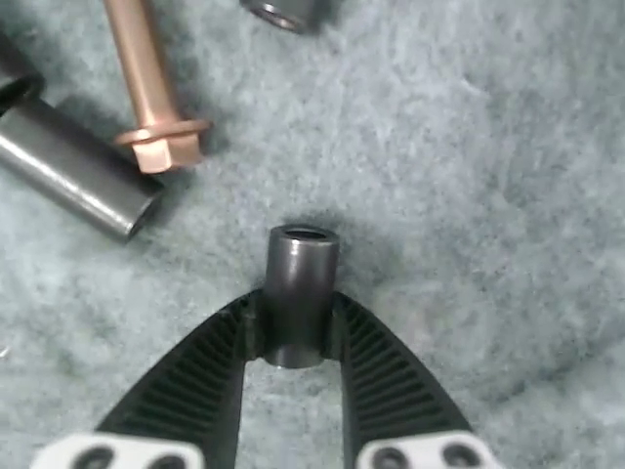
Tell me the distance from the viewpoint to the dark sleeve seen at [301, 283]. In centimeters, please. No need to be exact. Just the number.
10
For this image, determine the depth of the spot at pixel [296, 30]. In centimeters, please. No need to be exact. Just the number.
10
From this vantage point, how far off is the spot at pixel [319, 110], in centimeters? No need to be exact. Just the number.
11
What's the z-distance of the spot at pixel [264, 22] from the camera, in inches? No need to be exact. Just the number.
4
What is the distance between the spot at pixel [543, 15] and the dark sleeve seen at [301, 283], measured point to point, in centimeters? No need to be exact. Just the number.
9
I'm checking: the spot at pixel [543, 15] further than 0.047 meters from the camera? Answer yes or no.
Yes
